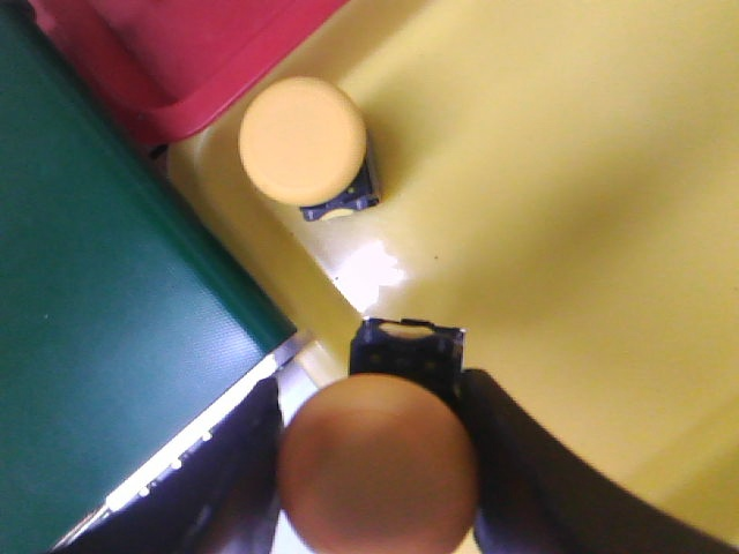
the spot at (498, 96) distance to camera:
236 mm.
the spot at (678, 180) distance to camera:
228 mm.
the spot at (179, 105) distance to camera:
221 mm.
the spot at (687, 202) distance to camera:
227 mm.
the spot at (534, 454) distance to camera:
81 mm.
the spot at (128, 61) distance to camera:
248 mm.
